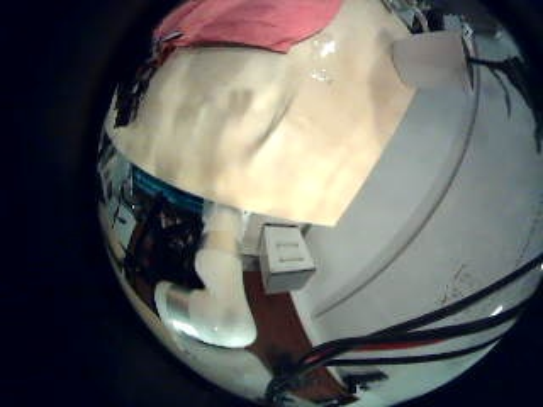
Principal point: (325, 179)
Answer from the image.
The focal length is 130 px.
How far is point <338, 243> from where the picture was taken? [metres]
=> 0.969
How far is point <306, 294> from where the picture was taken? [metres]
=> 1.084
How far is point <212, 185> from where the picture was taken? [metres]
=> 0.223
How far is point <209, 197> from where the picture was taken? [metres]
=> 0.229
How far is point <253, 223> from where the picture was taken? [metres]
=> 1.194
